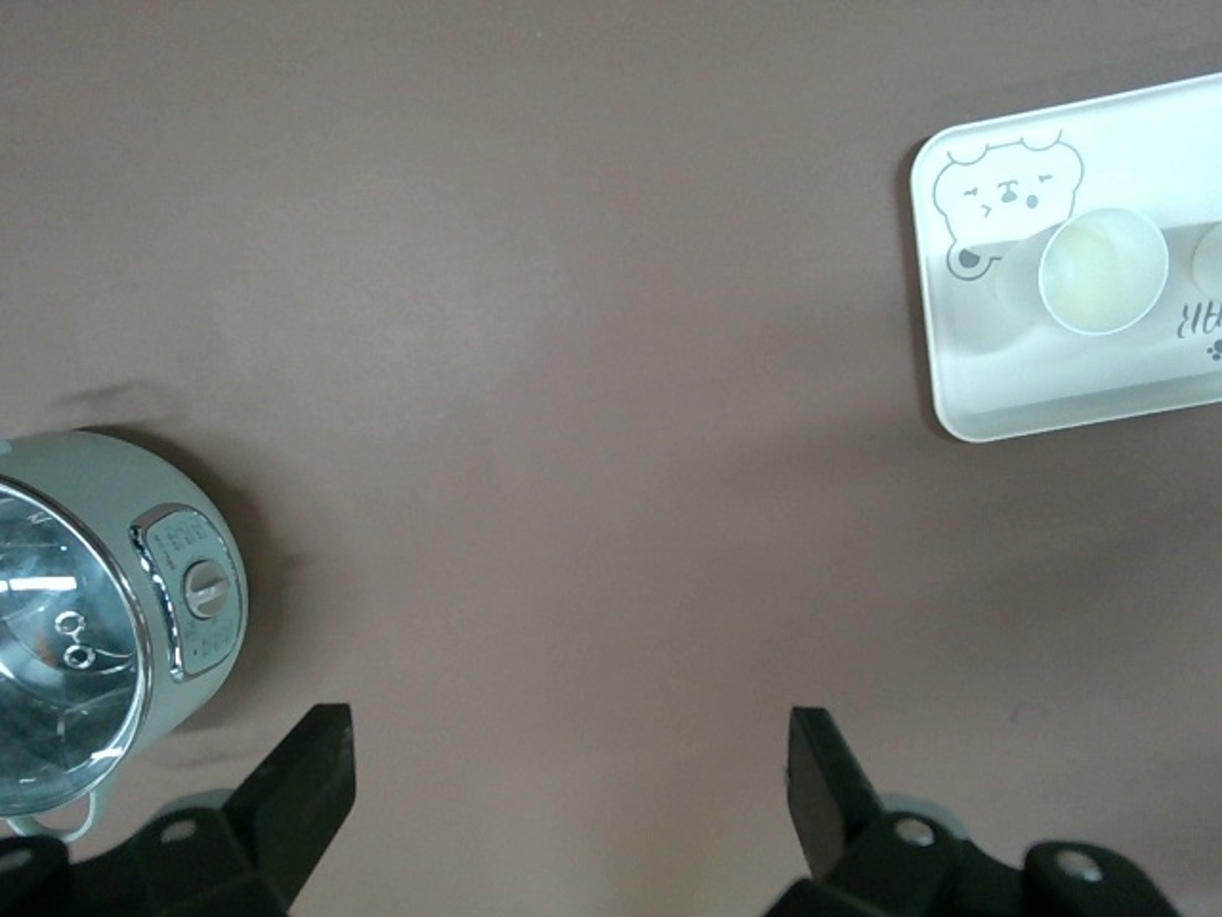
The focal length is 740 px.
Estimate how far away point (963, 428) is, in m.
0.542
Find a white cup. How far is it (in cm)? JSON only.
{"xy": [1096, 266], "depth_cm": 46.8}
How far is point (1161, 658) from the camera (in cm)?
57.7
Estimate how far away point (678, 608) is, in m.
0.586
